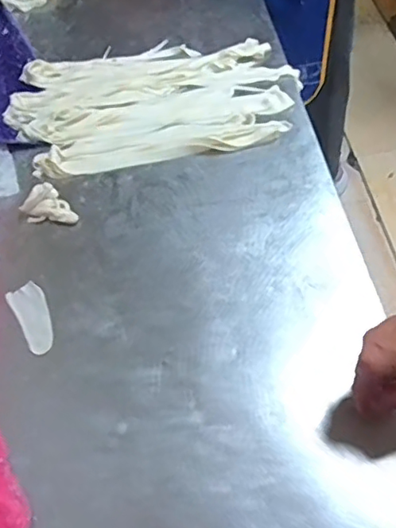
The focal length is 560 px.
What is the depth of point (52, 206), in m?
0.666
